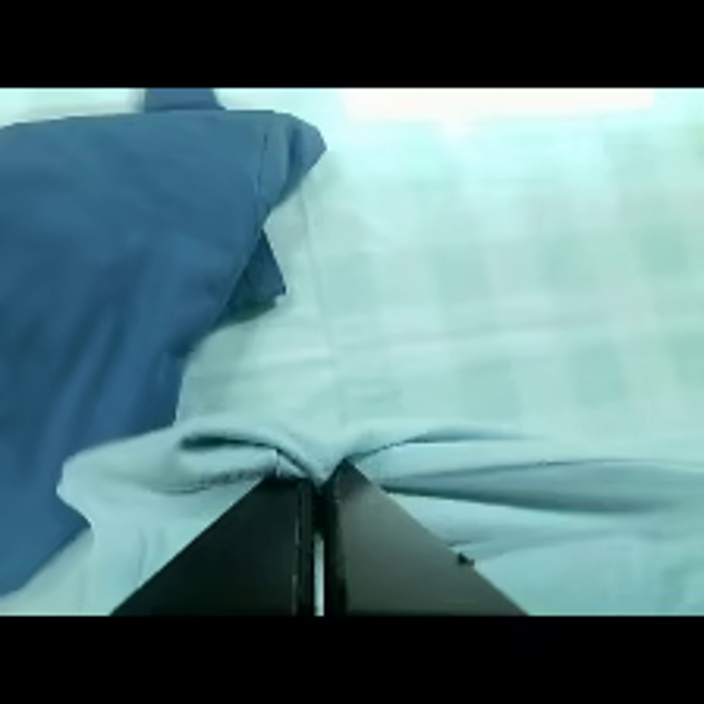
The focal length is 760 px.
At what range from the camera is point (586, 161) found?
53.8cm

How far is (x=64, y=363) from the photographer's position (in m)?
0.394

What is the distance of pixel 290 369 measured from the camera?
45.0 centimetres

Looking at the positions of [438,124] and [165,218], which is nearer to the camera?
[165,218]

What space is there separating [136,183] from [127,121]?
1.67 inches

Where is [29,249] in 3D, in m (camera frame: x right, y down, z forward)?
(-0.158, -0.061, 0.399)

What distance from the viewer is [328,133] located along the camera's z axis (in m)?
0.498

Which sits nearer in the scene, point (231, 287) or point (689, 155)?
point (231, 287)

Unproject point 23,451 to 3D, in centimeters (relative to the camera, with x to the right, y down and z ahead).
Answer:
(-15.3, 4.4, 38.0)

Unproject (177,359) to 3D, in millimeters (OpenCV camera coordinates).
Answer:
(-84, -3, 420)

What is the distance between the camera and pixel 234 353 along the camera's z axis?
444 mm

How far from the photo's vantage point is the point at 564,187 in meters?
0.530

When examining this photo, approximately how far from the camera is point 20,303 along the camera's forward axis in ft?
1.287

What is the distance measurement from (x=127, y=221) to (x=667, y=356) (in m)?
0.356

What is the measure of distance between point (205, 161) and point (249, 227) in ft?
0.149

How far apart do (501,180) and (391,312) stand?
0.131 meters

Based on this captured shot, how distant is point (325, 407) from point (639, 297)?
0.778ft

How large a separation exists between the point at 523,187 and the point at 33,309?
1.085 ft

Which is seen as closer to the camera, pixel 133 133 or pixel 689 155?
pixel 133 133

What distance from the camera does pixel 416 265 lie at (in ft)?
1.601

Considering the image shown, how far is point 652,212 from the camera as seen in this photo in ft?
1.768
